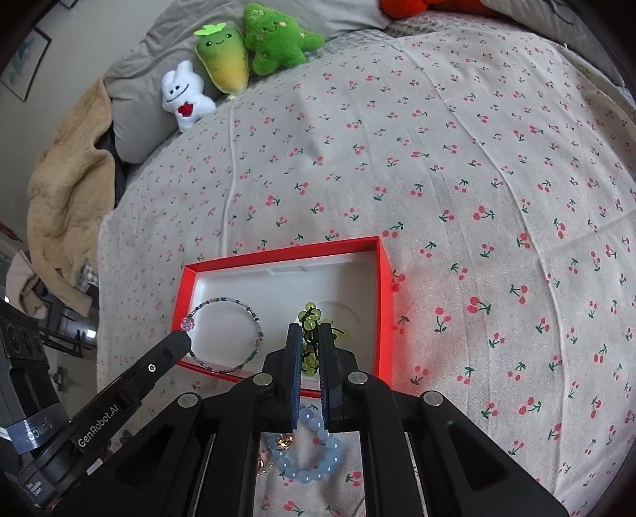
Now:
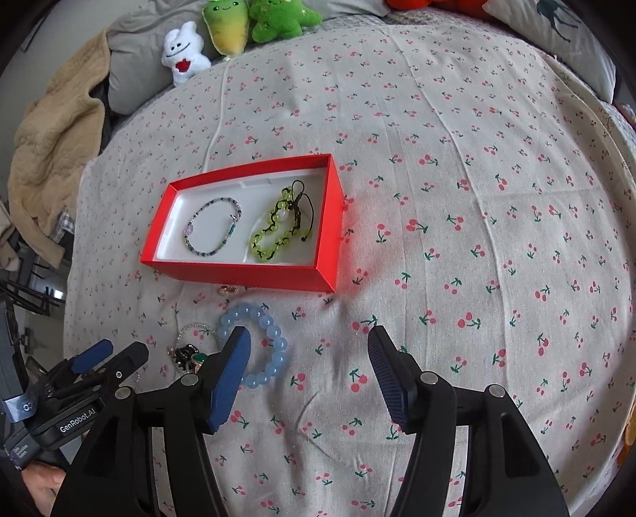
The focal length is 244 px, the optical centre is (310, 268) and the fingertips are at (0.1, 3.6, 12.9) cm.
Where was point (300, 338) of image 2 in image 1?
[355, 439]
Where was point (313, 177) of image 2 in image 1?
[359, 264]
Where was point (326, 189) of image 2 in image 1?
[380, 283]
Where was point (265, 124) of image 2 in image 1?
[286, 179]
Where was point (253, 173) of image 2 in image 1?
[283, 259]
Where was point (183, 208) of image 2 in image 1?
[206, 293]
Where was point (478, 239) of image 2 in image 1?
[543, 310]
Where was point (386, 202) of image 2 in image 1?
[443, 278]
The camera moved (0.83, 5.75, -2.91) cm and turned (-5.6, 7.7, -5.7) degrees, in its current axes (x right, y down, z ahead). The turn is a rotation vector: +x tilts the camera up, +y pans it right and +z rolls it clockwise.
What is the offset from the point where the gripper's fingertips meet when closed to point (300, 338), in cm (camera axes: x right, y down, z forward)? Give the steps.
Match in image 1: (355, 439)
Lens distortion: too large to triangulate
Depth ≈ 18.8 cm
Right of the camera = (x − centre x) × depth / focal length = (300 − 310) × 18.8 / 244 = -0.8 cm
Down from the camera = (y − centre y) × depth / focal length = (338 − 268) × 18.8 / 244 = 5.4 cm
Offset = (right, down, depth) − fingertips = (-0.8, 5.4, 18.8) − (0.1, 3.6, 12.9) = (-0.9, 1.8, 5.9) cm
If I closed now, would that point be between the fingertips? no
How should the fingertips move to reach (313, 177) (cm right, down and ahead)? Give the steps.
Match in image 1: (359, 264)
Lens distortion: too large to triangulate
Depth ≈ 18.6 cm
Right of the camera ≈ 0.2 cm
Down from the camera ≈ -7.3 cm
Offset = (right, down, depth) − fingertips = (0.2, -7.3, 18.6) − (0.1, 3.6, 12.9) = (0.1, -10.9, 5.7) cm
If I closed now, would that point be between the fingertips? no
